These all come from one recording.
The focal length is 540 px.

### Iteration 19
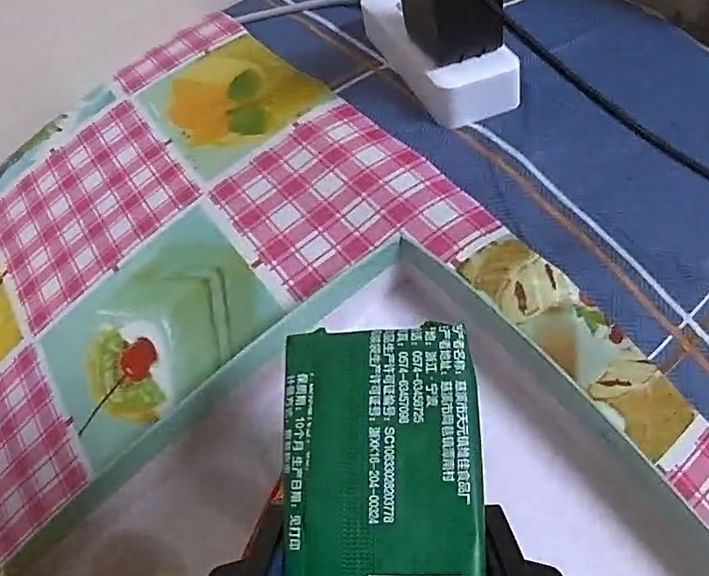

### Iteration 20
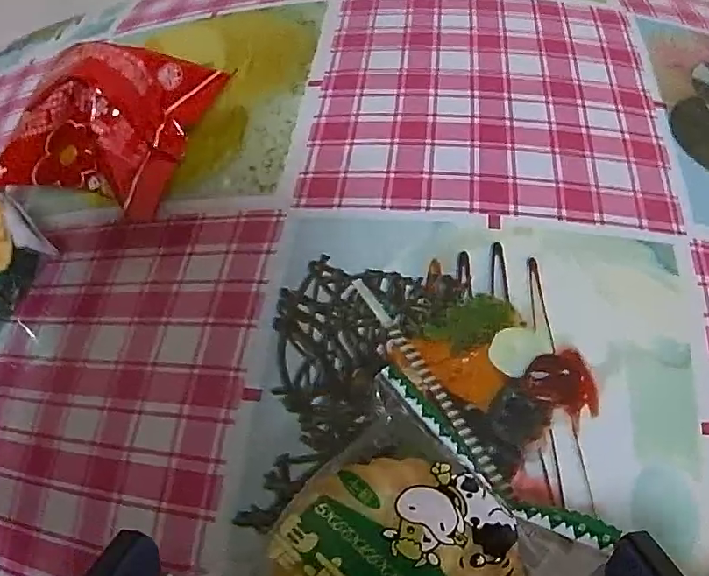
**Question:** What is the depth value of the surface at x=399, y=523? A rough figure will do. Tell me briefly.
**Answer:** Its depth is about 95 mm.

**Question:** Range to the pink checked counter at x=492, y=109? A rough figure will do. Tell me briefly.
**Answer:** That's 181 mm.

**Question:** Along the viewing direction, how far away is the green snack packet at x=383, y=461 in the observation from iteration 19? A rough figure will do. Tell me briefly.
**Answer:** 100 mm from the camera.

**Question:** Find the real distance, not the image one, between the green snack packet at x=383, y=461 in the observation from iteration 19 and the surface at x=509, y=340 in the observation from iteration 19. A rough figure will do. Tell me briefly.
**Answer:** About 101 mm.

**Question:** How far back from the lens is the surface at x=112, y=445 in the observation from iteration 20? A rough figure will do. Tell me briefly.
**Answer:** Estimated at 134 mm.

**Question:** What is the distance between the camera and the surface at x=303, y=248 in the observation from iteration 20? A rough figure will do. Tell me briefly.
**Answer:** 161 mm or so.

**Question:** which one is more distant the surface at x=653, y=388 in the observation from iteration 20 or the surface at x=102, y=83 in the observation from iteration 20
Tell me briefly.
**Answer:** The surface at x=102, y=83 in the observation from iteration 20 is more distant.

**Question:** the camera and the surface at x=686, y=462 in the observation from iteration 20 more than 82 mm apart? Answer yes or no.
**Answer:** Yes

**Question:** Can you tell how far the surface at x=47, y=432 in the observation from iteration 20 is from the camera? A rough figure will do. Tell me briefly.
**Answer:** Somewhere near 140 mm.

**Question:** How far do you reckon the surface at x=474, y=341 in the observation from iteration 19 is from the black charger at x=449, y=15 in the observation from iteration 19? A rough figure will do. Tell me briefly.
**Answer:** roughly 156 mm

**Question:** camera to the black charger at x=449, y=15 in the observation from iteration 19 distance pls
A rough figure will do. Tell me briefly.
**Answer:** Roughly 233 mm from the viewpoint.

